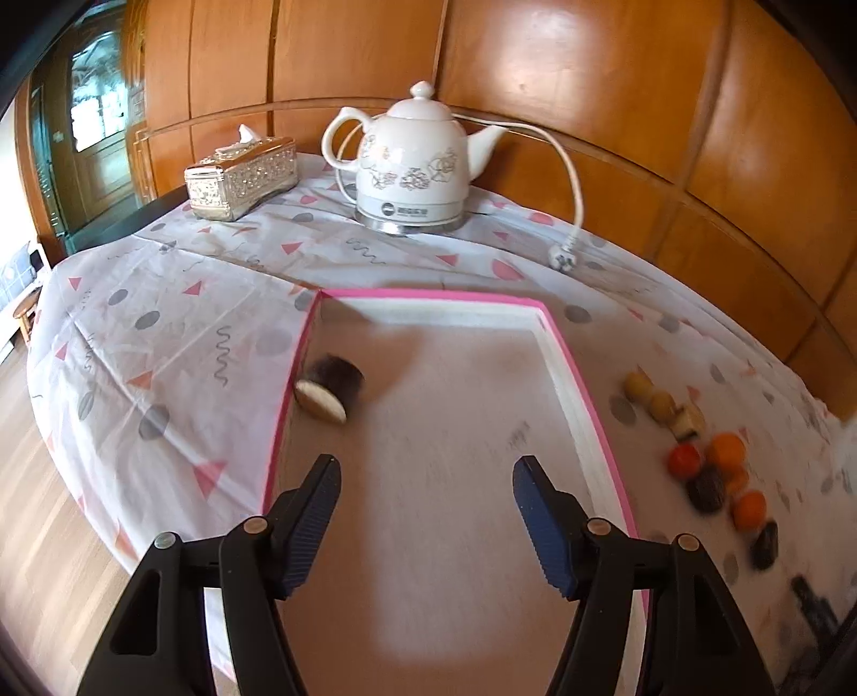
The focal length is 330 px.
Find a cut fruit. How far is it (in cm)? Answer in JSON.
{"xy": [328, 387], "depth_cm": 17.4}
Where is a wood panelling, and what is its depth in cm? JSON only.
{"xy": [563, 107], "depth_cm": 30.8}
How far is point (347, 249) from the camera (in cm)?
33.5
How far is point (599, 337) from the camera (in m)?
0.287
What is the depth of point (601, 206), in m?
0.383
